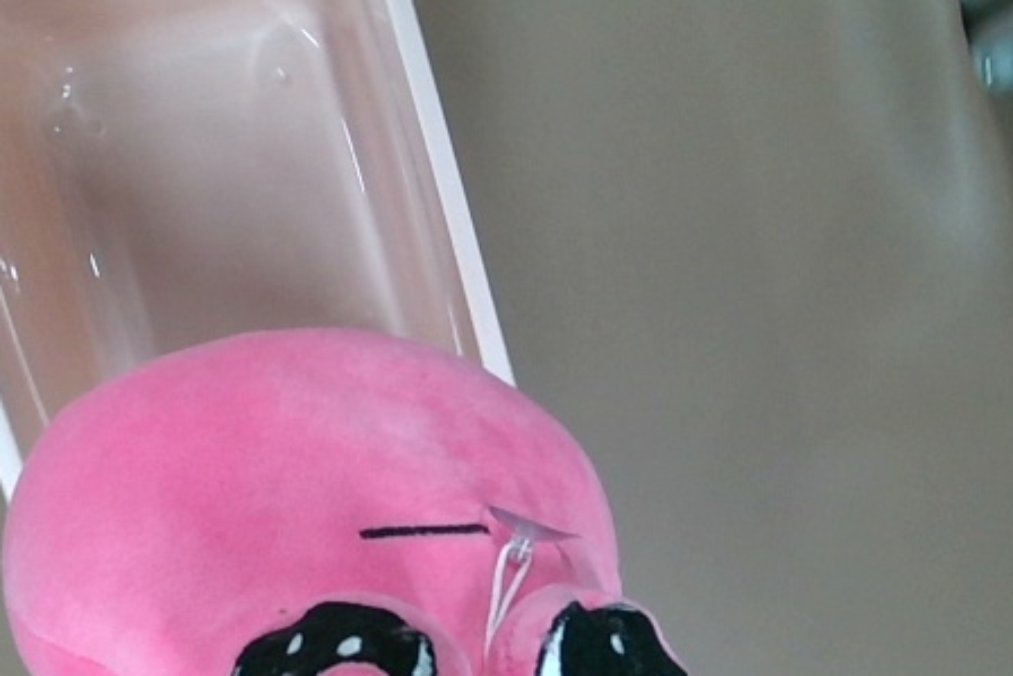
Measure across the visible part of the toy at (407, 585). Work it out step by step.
Actual span ≈ 16.7 cm
Endpoints: (6, 554), (635, 604)
Apparent span = √((635 - 6)² + (604 - 554)²) = 631 px
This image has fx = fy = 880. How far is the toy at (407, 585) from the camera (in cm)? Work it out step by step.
Depth = focal length × actual span / apparent span = 880 × 16.7 / 631 = 23.3 cm
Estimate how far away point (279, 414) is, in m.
0.235
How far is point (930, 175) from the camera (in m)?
0.573
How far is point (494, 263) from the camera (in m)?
0.551
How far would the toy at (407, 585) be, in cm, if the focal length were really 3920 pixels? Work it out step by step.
Depth = focal length × actual span / apparent span = 3920 × 16.7 / 631 = 103.7 cm
